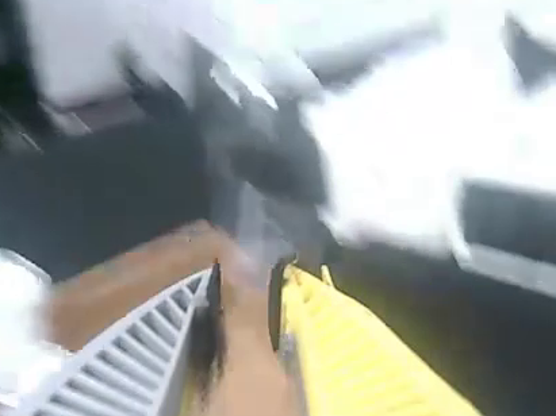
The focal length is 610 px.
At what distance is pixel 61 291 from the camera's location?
1.399ft

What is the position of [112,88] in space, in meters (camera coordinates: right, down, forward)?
(-0.485, -0.351, 1.796)

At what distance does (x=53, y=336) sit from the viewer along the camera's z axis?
38.8 cm

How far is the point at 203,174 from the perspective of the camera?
1.774ft

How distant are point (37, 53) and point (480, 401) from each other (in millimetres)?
1629

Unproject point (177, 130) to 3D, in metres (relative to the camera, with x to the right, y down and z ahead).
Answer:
(-0.098, -0.076, 0.601)

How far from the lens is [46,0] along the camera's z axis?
5.290 ft

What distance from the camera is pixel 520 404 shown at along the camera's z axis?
35.3 centimetres

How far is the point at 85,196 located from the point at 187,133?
127mm

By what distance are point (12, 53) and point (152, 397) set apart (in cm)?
172.7

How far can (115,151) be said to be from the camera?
57.0cm

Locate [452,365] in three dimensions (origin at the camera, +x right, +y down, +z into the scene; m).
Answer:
(0.104, 0.094, 0.374)

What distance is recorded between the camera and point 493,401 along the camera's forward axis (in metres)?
0.35

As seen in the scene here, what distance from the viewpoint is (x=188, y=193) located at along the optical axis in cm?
51.8

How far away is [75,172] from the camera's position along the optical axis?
542 millimetres
